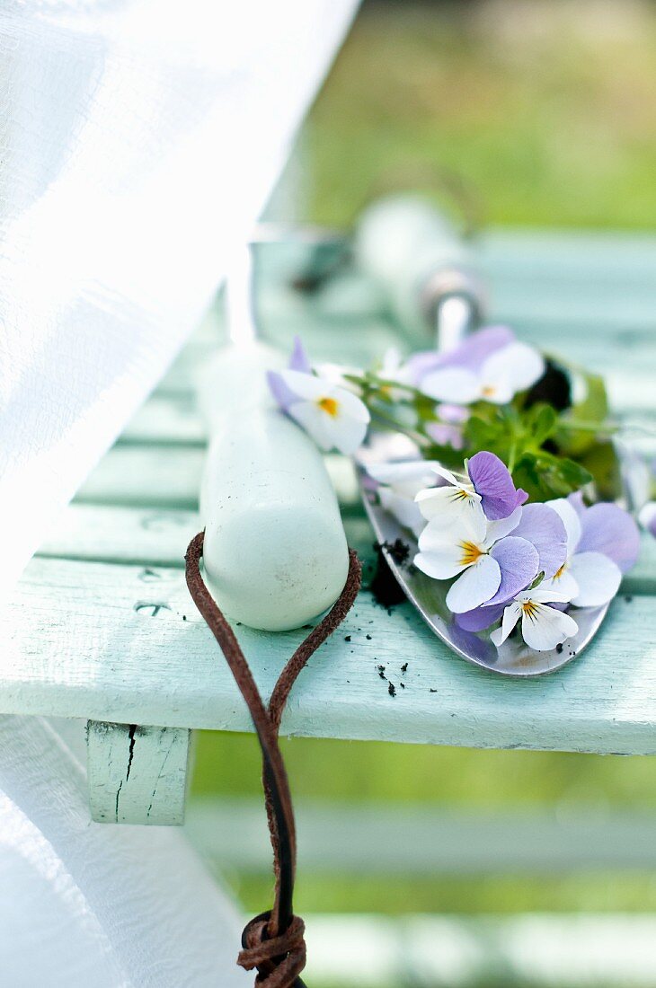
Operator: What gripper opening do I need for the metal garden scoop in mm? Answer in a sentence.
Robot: That'd be about 60 mm.
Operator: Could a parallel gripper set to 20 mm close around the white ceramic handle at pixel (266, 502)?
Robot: no
